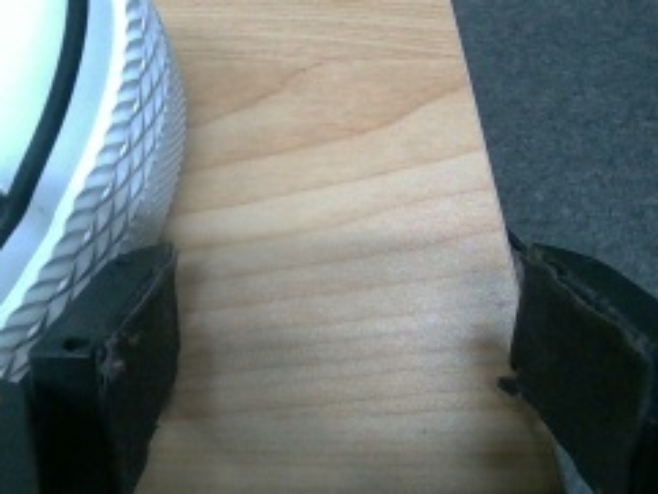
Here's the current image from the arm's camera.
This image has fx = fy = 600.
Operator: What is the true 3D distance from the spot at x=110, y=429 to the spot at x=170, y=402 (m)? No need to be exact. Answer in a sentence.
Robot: The 3D distance between the spot at x=110, y=429 and the spot at x=170, y=402 comes to 0.04 meters.
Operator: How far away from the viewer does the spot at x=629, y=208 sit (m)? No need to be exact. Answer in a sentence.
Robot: From where the picture was taken, the spot at x=629, y=208 is about 0.85 meters away.
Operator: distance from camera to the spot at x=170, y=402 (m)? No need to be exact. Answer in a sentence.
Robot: The z-distance from the camera to the spot at x=170, y=402 is 0.10 meters.
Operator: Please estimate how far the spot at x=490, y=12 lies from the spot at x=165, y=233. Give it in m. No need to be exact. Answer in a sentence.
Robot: The Euclidean distance from the spot at x=490, y=12 to the spot at x=165, y=233 measures 1.07 meters.
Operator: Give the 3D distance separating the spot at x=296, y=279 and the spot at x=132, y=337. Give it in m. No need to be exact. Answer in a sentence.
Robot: The direct distance between the spot at x=296, y=279 and the spot at x=132, y=337 works out to 0.05 meters.
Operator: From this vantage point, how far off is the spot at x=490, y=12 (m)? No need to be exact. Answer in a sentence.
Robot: The spot at x=490, y=12 sits 1.06 meters from the camera.
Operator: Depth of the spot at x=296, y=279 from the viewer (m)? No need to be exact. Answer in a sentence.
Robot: Measured from the camera, the spot at x=296, y=279 is 0.12 meters away.
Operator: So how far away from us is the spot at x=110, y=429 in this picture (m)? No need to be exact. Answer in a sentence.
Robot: Seen from the camera, the spot at x=110, y=429 lies at a depth of 0.06 meters.
